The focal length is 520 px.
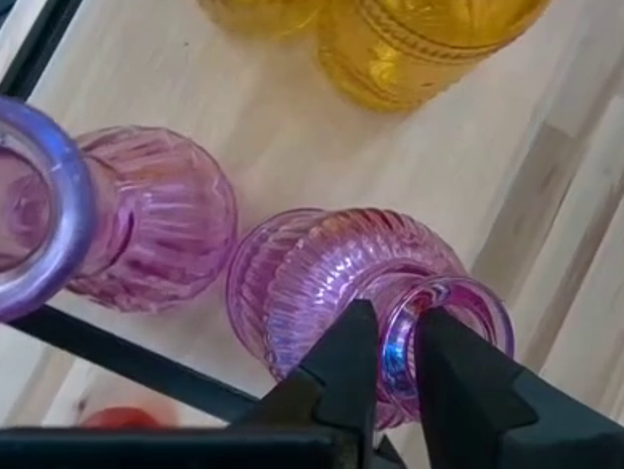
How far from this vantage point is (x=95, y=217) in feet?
0.28

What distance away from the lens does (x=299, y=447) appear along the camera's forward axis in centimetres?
3.5

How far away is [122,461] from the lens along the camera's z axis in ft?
0.12

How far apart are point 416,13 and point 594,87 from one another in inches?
12.65

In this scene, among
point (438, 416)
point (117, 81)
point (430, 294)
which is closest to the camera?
point (438, 416)

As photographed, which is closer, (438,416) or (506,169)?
(438,416)

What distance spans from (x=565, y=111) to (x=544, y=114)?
18 millimetres

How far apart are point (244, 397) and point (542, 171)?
30.1 cm

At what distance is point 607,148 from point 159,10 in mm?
344

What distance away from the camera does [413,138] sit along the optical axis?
231mm

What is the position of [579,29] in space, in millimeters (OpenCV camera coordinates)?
(210, -161, 390)

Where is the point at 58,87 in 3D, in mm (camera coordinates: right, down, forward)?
(-102, -60, 218)

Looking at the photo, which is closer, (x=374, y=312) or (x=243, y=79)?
(x=374, y=312)

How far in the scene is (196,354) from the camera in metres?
0.21

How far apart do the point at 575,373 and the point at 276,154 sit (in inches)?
12.28

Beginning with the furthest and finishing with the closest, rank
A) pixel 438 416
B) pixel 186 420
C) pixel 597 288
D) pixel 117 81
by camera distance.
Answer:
pixel 597 288 > pixel 186 420 > pixel 117 81 > pixel 438 416

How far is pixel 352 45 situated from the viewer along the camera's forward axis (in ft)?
0.59

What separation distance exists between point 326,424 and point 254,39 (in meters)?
0.20

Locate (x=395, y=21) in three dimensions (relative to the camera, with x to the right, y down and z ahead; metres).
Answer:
(0.024, -0.060, 0.145)

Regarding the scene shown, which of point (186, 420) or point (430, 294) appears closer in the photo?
point (430, 294)

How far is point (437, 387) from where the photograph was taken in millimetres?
84

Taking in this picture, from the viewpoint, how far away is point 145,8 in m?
0.22

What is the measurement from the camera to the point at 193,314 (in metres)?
0.22
